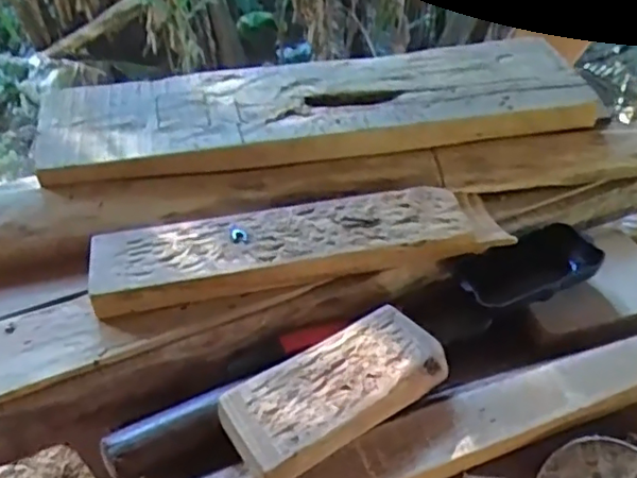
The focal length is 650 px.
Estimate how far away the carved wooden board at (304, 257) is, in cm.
47.2
